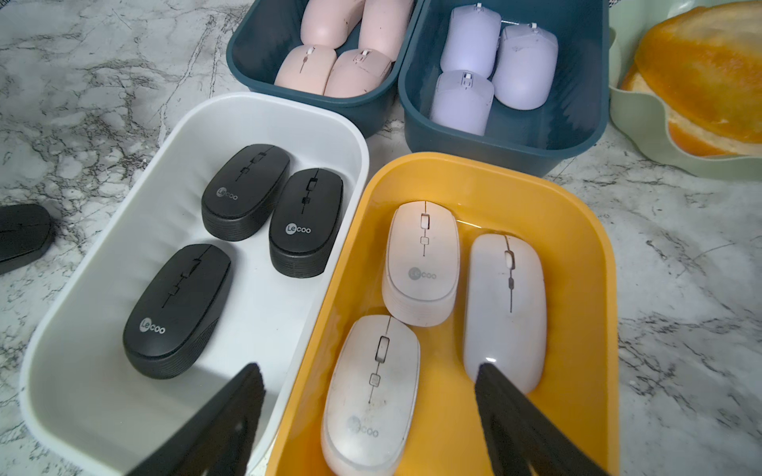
How far ahead of your fingertips is the black mouse at x=170, y=324, counting only the way the gripper faces (inches)? Leave out the unit.
3.2
Are you pointing at the yellow box at x=496, y=199 closely enough that the miss is under 2 in? (yes/no)
no
lateral offset of the black mouse at x=170, y=324 from the gripper fingers (inches)?
5.8 left
How far ahead of the fingertips, along the approach axis, is the yellow box at x=496, y=199 (inches)? Leave out the unit.
5.4
